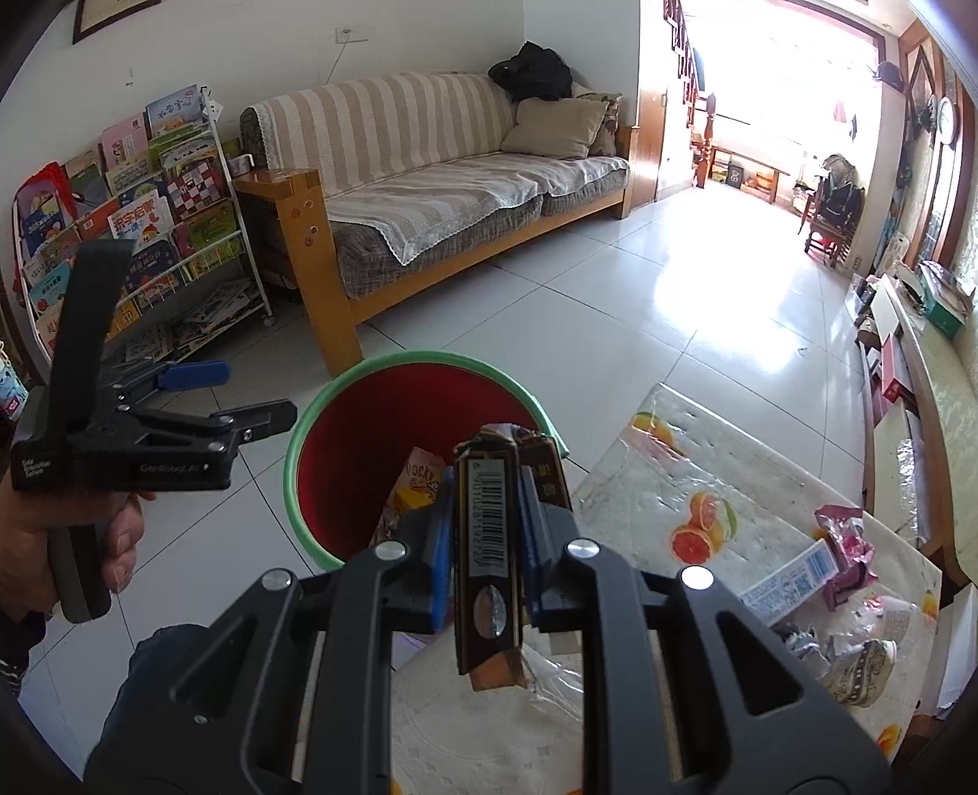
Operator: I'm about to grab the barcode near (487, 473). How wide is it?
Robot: 0.010 meters
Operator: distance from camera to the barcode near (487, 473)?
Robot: 0.109 meters
